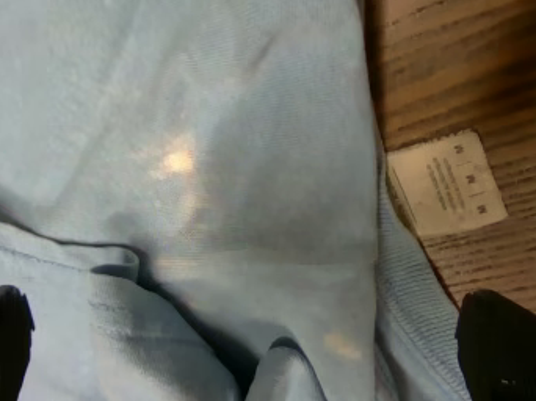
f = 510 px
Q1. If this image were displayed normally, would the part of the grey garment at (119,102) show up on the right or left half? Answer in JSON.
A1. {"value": "left"}

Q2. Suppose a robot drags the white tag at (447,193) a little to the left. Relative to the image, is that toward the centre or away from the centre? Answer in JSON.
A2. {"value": "toward the centre"}

